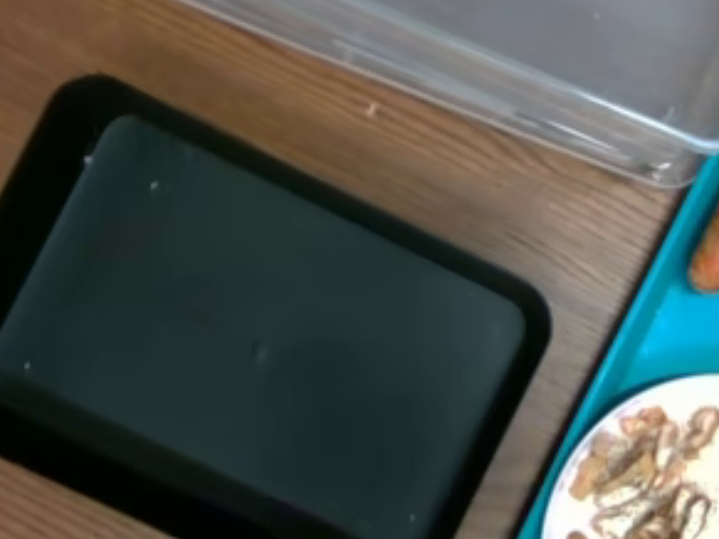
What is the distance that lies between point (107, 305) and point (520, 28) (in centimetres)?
26.4

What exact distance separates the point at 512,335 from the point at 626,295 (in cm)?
6.7

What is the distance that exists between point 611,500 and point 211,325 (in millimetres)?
230

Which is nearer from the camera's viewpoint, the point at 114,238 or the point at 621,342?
the point at 621,342

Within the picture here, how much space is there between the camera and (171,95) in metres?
0.46

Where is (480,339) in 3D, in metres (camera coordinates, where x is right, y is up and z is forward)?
(0.065, -0.038, 0.427)

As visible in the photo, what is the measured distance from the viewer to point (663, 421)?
0.40 metres

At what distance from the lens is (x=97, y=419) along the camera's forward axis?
1.479ft

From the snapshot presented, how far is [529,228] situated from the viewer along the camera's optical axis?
16.99 inches

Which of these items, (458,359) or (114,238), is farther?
(114,238)

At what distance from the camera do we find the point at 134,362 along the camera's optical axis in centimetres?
45.0

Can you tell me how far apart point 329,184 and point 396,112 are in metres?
0.05

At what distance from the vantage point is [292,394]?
43.8 cm

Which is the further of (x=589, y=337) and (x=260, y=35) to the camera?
(x=260, y=35)

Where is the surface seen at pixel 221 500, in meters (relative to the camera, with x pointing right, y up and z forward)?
(-0.070, -0.122, 0.439)

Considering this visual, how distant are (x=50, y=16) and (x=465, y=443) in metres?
0.32

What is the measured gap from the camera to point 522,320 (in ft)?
1.40

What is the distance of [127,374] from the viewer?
450 millimetres

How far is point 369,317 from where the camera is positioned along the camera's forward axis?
0.43m

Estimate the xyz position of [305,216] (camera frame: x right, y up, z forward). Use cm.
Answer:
(-2.7, 2.8, 44.4)

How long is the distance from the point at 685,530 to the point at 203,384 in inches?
10.39
